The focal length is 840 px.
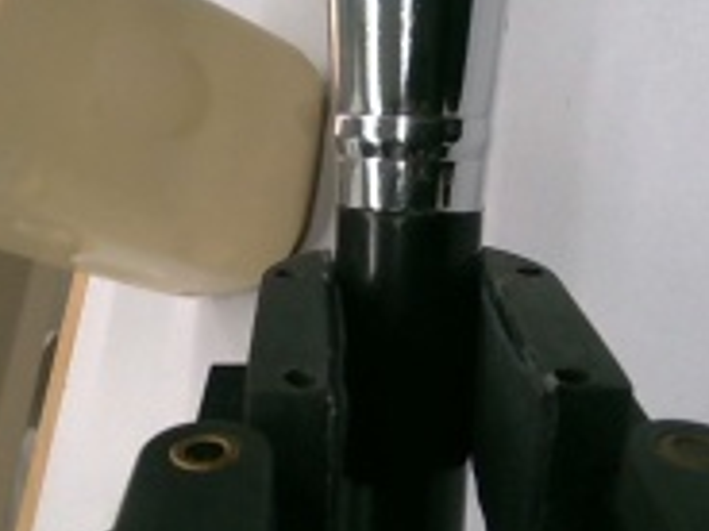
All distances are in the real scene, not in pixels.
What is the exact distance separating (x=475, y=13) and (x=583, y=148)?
11.7 centimetres

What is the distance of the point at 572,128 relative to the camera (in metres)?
0.194

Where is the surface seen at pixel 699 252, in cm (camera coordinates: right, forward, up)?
(6.4, 15.9, 0.2)

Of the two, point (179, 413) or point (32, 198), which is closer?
point (32, 198)

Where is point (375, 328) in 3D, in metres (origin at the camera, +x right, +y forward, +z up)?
(0.002, 0.086, -0.007)

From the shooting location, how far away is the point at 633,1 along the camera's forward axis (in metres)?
0.189

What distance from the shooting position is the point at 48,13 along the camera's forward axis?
8.56 inches

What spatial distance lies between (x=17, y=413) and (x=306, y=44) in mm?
1292

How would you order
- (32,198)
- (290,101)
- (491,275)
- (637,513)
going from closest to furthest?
1. (637,513)
2. (491,275)
3. (32,198)
4. (290,101)

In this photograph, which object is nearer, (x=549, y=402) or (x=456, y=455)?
(x=549, y=402)

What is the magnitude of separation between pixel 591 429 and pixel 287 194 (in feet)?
0.650

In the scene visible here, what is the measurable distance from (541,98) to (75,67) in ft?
0.398

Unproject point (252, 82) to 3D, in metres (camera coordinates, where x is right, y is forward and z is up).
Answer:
(-0.031, 0.255, 0.056)

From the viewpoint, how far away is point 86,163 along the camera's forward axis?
0.727 ft

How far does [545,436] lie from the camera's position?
2.73 inches

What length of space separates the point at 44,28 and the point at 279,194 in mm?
82

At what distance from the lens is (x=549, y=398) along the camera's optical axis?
0.068 meters

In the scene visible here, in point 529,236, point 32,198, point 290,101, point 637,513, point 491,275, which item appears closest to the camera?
point 637,513

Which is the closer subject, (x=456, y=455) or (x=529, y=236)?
(x=456, y=455)

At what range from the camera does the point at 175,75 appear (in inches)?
9.38

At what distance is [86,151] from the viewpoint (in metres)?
0.221

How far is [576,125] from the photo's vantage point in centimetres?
19.2
